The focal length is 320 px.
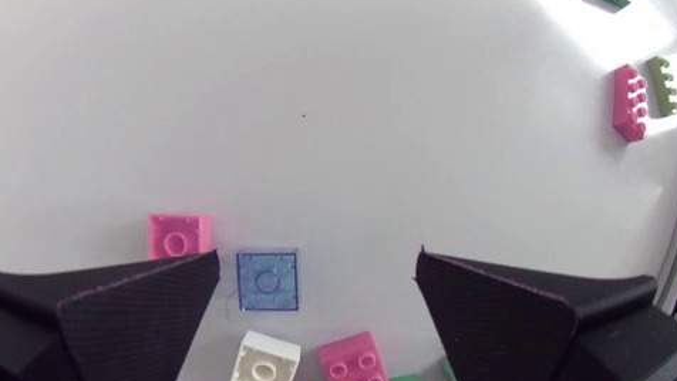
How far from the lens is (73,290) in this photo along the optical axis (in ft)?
0.141

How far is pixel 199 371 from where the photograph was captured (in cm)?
16.7

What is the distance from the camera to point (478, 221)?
0.600 ft

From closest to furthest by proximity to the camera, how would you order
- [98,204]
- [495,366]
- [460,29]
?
[495,366] → [98,204] → [460,29]

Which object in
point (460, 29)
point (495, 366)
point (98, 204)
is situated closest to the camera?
point (495, 366)

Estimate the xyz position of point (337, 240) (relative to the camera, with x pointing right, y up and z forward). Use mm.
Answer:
(0, -28, 177)

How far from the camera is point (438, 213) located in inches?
7.14

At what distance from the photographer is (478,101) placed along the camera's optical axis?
0.187 metres

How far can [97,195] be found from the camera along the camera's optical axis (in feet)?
0.547

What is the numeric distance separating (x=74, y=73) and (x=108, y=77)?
0.039 m

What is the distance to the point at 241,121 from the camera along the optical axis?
6.91 inches

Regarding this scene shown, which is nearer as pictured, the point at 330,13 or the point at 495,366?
the point at 495,366

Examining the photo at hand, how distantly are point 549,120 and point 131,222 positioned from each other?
286 millimetres

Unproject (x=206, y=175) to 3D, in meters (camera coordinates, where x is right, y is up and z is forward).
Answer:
(-0.075, 0.008, 0.173)

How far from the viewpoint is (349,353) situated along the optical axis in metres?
0.155

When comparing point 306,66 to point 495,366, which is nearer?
point 495,366

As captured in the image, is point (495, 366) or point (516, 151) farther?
point (516, 151)

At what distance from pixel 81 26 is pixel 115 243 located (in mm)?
175

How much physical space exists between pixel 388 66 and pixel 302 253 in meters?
0.121

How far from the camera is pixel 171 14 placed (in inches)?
6.89

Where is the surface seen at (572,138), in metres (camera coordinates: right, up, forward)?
(0.175, 0.036, 0.192)

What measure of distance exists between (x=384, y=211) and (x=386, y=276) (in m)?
0.037

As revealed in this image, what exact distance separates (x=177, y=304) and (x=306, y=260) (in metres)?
0.101
